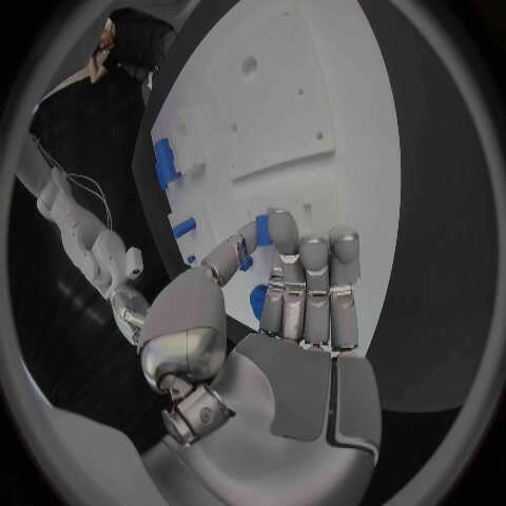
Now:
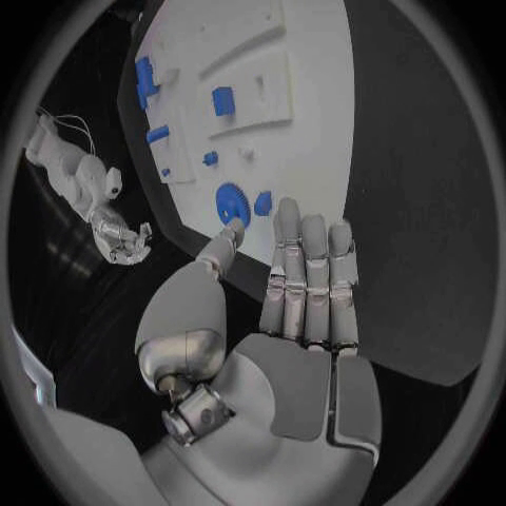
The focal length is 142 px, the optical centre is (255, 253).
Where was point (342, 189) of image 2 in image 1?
[378, 301]
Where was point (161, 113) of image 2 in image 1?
[185, 201]
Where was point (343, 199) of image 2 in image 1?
[378, 308]
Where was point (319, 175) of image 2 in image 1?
[359, 292]
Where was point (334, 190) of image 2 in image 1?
[371, 302]
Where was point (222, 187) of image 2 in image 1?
[259, 292]
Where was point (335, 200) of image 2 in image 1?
[372, 310]
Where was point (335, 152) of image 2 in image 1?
[375, 274]
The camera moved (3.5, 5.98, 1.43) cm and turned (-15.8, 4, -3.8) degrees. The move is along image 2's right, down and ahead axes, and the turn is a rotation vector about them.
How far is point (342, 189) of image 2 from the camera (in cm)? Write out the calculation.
In image 1: (378, 301)
Lens distortion: too large to triangulate
Depth ≈ 10.7 cm
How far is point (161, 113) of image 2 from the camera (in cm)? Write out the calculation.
In image 1: (185, 201)
Lens distortion: too large to triangulate
Depth ≈ 17.9 cm
